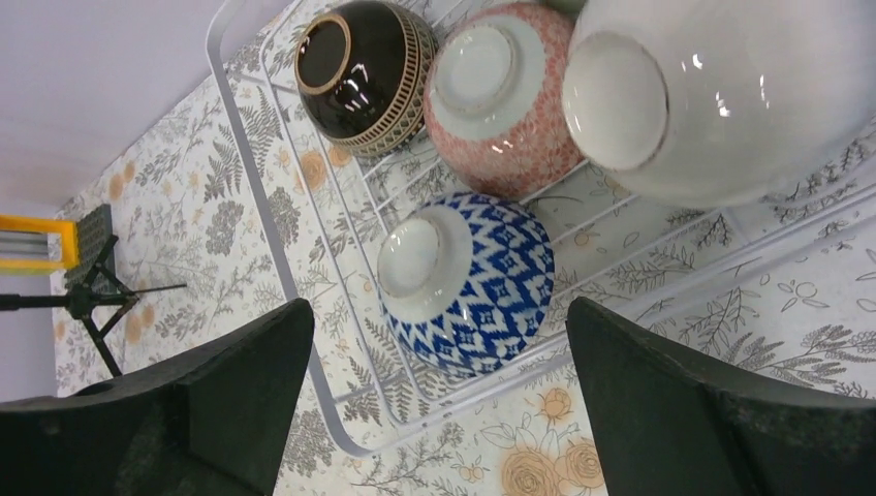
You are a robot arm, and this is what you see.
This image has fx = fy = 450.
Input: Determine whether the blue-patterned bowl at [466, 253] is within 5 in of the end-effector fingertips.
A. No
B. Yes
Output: B. Yes
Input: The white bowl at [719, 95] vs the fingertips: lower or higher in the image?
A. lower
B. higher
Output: B. higher
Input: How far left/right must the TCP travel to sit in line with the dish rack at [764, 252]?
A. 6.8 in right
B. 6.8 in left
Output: A. 6.8 in right
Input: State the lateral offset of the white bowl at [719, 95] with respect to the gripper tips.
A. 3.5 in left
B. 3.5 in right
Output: B. 3.5 in right
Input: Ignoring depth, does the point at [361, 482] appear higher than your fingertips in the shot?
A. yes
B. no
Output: B. no
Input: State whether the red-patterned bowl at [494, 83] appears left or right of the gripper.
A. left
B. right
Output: B. right
